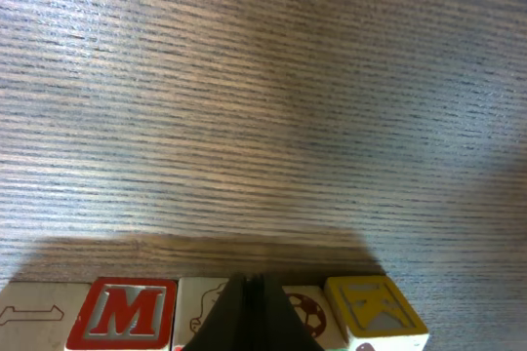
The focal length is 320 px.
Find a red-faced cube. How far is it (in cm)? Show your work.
Pixel: (123, 322)
Opposite edges: (79, 314), (172, 314)
Size in pixels = 172 - 79 = 93 px
True size ~ 2.9 cm
Distance from the camera = focal length * true size / size in pixels = 320 * 2.9 / 93 = 10.0 cm
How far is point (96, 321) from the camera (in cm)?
10.0
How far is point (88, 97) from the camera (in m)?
0.090
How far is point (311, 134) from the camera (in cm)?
10.4
